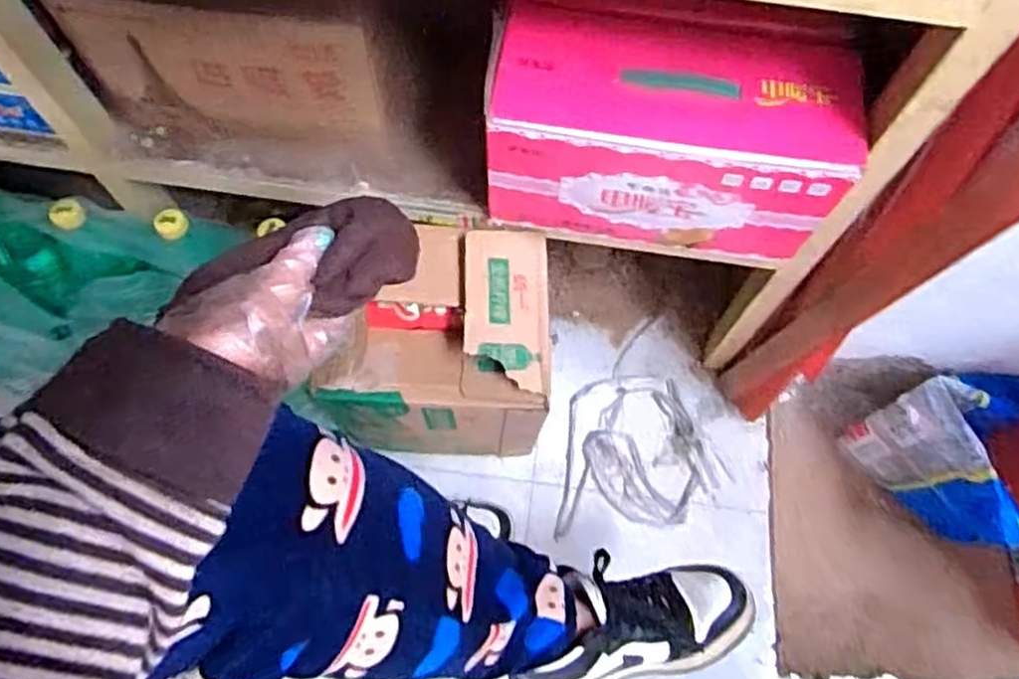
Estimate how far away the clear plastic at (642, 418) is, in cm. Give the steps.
Endpoints: (646, 321), (647, 527)
Physical size ~ 28.0 cm
Apparent size = sqrt((647 - 646)**2 + (527 - 321)**2) = 206 px
Focal length ~ 720 px
Depth = focal length * physical size / apparent size = 720 * 28.0 / 206 = 97.9 cm
